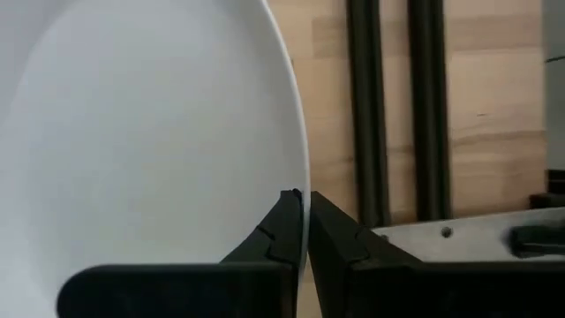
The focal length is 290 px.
Is the spot at <55, 208> nearer to the camera than the spot at <139, 64>, or the other way round?
=> spot at <139, 64>
If I'm looking through this camera, how far away is the spot at <48, 126> (metres)? A rough figure will do.
=> 0.16
Depth-wise, the spot at <519, 149> or the spot at <331, 224>: which comes first?
=> spot at <331, 224>
How far from the camera would you say the spot at <363, 52> is (metres)? A rough figure will do.
=> 0.23
dist the spot at <139, 64> to the spot at <48, 126> (metres)? A rough figure will do.
=> 0.07
Let me know the depth of the spot at <522, 146>. (in metres) A rough figure will do.
=> 0.26
dist the spot at <55, 208> to the spot at <331, 224> (metres)? A rough figure will do.
=> 0.17
